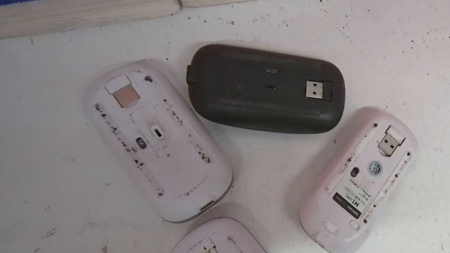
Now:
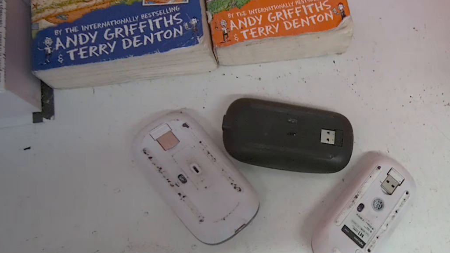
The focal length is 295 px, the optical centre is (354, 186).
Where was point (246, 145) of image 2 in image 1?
[216, 101]
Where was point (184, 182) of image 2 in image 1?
[143, 147]
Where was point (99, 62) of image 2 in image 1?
[28, 1]
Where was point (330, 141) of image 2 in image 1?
[318, 95]
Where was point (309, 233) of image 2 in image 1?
[296, 202]
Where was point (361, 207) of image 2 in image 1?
[355, 171]
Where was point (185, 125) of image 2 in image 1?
[148, 78]
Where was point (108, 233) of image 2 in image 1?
[64, 208]
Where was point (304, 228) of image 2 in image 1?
[290, 197]
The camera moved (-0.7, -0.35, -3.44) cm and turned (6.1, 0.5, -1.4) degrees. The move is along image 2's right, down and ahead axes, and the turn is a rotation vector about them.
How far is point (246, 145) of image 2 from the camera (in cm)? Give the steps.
Same point in image 1: (216, 101)
Lens distortion: small, but non-square pixels can throw off triangulation
Depth: about 24.6 cm
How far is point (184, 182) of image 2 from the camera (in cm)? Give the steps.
Same point in image 1: (143, 147)
Lens distortion: small
Without the rotation = (143, 147) rotated by (-6.1, -0.5, 1.4) degrees = (142, 173)
Disparity in x = 142 - 184 = -42 px
Pixels from centre = 142 - 354 = -212 px
Depth = (focal length * move right - pixels from centre * move ahead) / disparity = (295 * (-0.7) - (-212) * (-3.44)) / (-42) = (-206.5 - 729.28) / (-42) = -935.78 / (-42) = 22.3 cm
